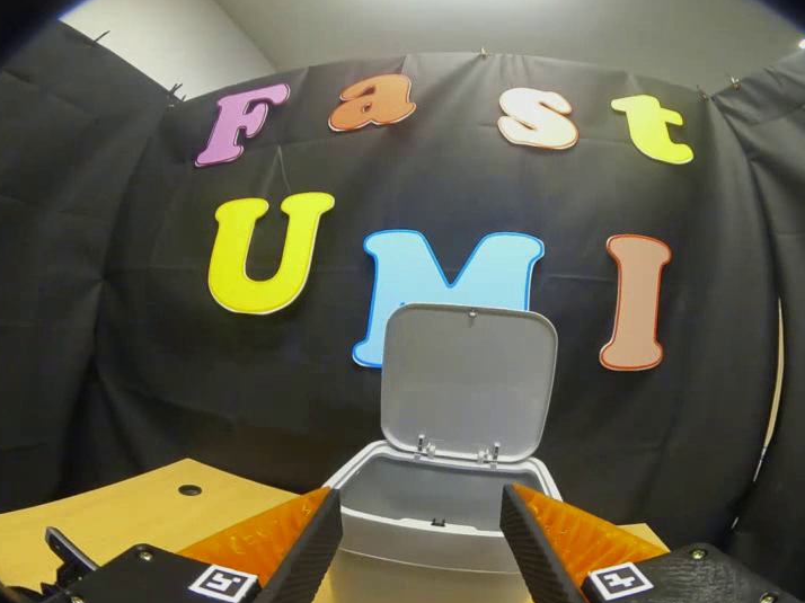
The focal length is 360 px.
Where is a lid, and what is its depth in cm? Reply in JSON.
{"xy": [469, 354], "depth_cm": 39.3}
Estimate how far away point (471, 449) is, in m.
0.410
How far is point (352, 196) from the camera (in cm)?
70.0
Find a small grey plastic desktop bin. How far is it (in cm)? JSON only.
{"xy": [465, 402], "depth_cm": 40.3}
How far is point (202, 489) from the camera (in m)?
0.586
